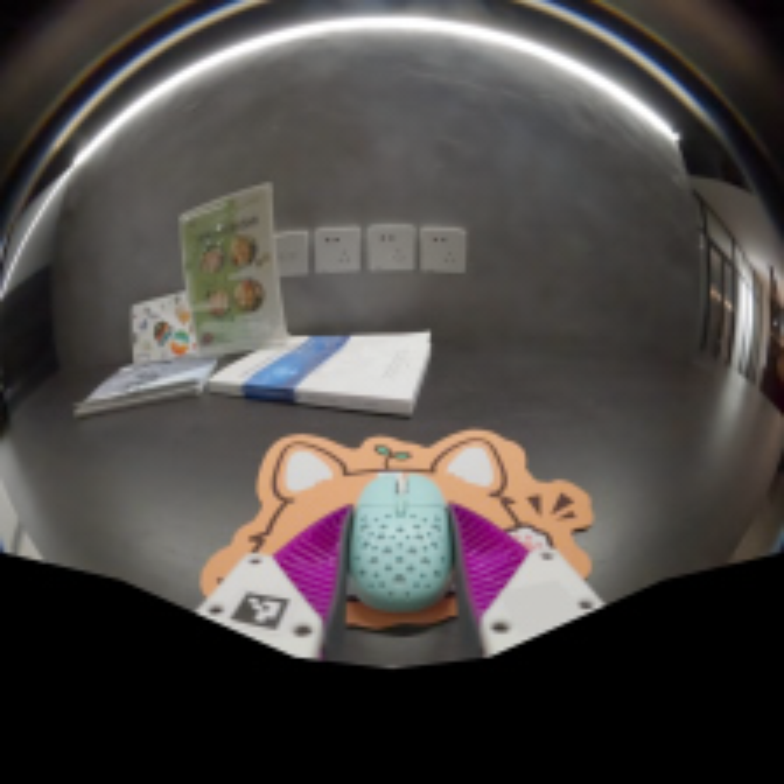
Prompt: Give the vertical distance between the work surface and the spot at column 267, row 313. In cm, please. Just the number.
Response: 8

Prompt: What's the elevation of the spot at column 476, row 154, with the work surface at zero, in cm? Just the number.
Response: 42

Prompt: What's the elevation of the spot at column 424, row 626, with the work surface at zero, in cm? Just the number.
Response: 0

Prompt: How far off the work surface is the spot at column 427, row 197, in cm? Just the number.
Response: 30

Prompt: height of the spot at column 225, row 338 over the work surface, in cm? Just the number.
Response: 4

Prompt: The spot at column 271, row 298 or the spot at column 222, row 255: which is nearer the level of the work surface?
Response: spot at column 271, row 298

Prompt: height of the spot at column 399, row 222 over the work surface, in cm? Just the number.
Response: 25

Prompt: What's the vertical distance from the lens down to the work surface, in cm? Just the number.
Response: 17

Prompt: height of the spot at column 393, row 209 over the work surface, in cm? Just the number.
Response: 27

